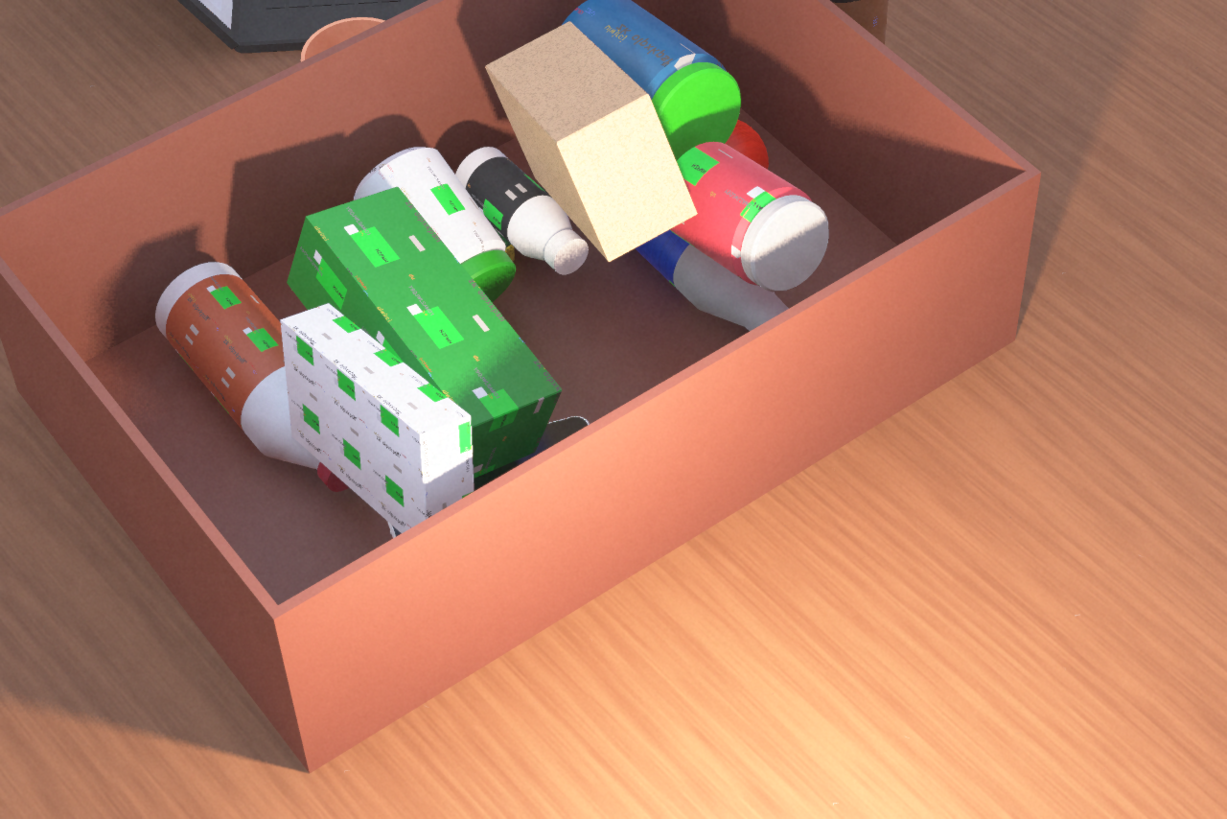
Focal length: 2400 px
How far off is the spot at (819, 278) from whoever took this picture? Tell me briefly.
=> 1.8 metres from the camera.
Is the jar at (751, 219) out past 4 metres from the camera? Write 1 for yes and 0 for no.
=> 0
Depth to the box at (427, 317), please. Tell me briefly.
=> About 1.6 metres.
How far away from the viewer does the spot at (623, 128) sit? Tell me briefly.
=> Depth: 1.6 metres.
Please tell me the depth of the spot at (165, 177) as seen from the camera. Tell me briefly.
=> Looks like 1.7 metres.
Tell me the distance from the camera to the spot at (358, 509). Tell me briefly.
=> Maybe 1.7 metres.
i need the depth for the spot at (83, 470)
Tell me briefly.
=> Looks like 1.7 metres.
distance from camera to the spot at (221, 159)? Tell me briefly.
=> Close to 1.7 metres.
